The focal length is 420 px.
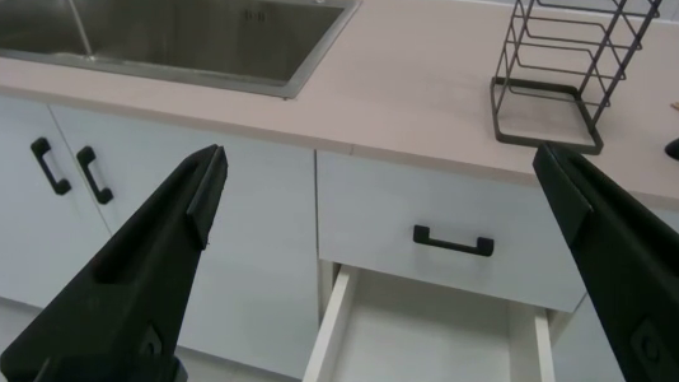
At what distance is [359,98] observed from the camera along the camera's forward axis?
1.796ft

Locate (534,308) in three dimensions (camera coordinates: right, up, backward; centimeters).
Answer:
(29.5, -17.8, -62.6)

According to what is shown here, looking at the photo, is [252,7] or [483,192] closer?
[483,192]

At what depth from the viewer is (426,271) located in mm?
598

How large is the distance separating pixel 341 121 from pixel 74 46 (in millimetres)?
814

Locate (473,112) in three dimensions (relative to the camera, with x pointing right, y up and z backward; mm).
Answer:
(170, 99, -527)

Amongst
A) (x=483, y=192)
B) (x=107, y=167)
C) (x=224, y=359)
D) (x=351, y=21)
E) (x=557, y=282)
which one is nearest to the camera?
(x=483, y=192)

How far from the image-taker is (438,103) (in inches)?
21.32

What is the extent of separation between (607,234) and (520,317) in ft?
2.195

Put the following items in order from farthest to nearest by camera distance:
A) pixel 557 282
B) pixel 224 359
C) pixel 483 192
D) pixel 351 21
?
pixel 224 359 → pixel 351 21 → pixel 557 282 → pixel 483 192

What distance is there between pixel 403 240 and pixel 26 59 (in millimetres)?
606

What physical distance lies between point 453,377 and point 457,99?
1.475 feet

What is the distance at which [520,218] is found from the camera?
1.629ft

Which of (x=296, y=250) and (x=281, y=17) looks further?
(x=281, y=17)

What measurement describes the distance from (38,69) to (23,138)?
11.5cm

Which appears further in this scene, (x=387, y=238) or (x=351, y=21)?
(x=351, y=21)

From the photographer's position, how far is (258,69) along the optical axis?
3.054 ft

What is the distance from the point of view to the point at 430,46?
68.2 centimetres

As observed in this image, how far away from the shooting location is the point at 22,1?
2.816ft

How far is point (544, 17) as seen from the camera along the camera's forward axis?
2.759 feet

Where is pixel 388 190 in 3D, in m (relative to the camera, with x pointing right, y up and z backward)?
(0.060, 0.001, -0.517)

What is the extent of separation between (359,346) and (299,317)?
0.117 meters

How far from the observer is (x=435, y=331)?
0.740m
